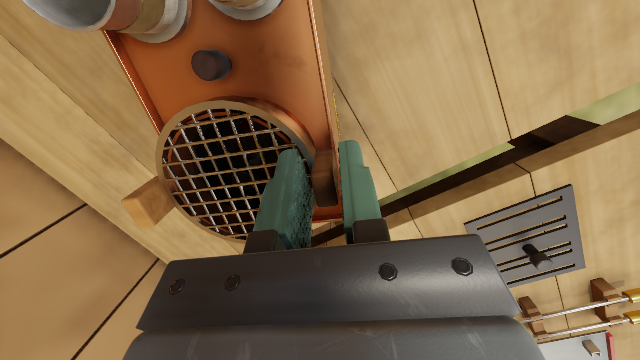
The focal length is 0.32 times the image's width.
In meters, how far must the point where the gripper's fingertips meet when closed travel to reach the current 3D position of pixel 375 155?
0.181

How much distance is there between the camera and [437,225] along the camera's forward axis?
0.320 metres

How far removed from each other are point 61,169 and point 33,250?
0.115 meters

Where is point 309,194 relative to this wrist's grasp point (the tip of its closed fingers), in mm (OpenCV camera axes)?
(-9, 13, 2)

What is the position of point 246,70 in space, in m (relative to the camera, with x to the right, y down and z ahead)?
(-0.049, -0.072, 0.151)

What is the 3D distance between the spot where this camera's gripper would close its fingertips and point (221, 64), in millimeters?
86

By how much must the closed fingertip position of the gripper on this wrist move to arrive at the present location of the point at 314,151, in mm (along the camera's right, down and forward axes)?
(-6, -13, 14)

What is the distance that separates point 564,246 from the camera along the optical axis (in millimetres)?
319

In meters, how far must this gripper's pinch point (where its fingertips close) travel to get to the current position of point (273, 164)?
0.032

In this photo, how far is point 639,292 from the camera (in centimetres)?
32.2

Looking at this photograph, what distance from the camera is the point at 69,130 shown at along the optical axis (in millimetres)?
307

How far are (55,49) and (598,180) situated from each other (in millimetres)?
645

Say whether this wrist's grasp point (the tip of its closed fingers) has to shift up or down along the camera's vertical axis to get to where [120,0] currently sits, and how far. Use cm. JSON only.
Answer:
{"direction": "up", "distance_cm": 7.2}

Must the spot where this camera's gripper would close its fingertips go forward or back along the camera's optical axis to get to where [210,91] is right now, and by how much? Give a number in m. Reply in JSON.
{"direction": "forward", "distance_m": 0.028}

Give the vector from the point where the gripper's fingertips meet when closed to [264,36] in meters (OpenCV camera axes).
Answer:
(-0.037, -0.083, 0.010)

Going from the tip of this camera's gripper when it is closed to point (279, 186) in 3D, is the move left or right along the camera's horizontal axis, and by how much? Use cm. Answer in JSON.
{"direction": "left", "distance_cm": 2.0}

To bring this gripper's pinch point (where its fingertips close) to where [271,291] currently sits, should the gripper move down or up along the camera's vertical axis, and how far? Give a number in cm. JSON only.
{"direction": "down", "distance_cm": 3.5}

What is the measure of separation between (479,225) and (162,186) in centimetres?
36.8

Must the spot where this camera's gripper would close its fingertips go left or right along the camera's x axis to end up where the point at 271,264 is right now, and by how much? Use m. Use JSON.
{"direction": "left", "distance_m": 0.017}

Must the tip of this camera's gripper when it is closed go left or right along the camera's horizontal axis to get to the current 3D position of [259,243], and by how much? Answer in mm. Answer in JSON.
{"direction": "left", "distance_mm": 23}
